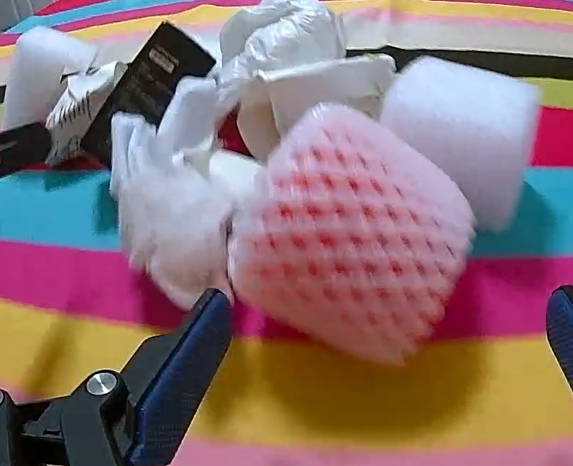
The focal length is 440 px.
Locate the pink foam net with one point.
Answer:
(351, 234)

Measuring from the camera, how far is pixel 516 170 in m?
0.161

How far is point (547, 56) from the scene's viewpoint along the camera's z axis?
0.301 m

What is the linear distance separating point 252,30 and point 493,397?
0.232 m

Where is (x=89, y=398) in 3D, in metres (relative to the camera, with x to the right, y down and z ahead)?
(-0.041, 0.034, 0.078)

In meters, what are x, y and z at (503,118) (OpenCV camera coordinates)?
(0.087, -0.046, 0.157)

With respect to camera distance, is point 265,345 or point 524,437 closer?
point 524,437

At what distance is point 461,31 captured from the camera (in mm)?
344

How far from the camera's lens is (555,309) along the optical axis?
0.098 metres

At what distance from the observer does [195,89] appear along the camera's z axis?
20.5cm

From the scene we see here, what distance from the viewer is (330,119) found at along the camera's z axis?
13.6cm

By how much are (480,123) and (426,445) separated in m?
0.126

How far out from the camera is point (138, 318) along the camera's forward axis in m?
0.192

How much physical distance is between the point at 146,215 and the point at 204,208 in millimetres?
24

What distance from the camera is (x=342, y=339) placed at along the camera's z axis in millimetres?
139

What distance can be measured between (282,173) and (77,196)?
7.32 inches

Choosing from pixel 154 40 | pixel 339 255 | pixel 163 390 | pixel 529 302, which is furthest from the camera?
pixel 154 40

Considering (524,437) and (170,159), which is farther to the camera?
(170,159)
